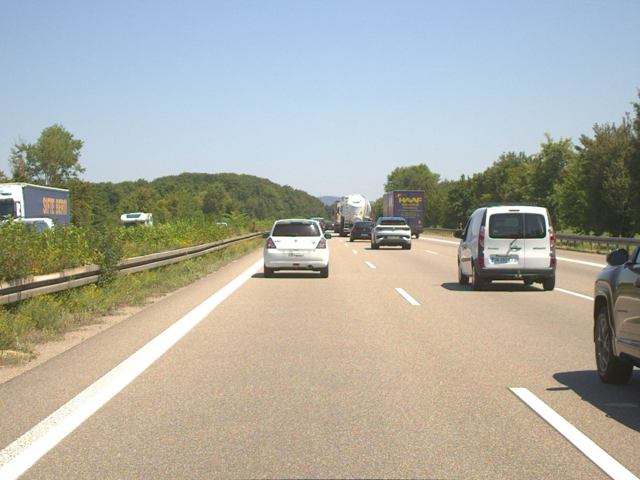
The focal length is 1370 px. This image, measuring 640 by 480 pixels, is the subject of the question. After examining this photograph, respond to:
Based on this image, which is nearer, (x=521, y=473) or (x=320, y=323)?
(x=521, y=473)

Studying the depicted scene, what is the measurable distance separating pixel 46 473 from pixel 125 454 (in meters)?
0.85

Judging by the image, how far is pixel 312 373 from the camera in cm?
1368

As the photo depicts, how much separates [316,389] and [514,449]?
11.4 feet

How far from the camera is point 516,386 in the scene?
1260cm

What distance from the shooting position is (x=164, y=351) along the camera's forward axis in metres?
15.9

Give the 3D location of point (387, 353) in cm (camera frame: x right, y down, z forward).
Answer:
(77, 129, 1574)

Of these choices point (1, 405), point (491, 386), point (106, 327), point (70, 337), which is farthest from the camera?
point (106, 327)

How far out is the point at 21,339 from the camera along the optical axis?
15256 millimetres

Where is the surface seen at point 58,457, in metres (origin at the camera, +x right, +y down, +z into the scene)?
(-1.67, 1.38, 8.79)

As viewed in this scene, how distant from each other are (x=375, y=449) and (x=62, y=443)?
2.24 metres

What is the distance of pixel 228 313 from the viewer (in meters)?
22.0

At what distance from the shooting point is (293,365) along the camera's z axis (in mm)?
14315

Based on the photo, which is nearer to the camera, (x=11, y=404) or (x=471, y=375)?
(x=11, y=404)

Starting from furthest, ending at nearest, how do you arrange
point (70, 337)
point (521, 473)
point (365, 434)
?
point (70, 337) > point (365, 434) > point (521, 473)

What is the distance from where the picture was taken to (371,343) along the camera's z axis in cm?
1696

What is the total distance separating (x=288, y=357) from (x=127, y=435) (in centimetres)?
549

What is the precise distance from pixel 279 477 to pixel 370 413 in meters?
2.73

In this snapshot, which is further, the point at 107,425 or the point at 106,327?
the point at 106,327

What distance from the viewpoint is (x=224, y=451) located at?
9034 millimetres

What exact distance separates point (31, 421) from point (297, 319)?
10.3m

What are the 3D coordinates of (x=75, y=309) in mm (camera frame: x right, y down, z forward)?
(-3303, 927, 18557)

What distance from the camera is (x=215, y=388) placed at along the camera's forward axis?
1238 cm
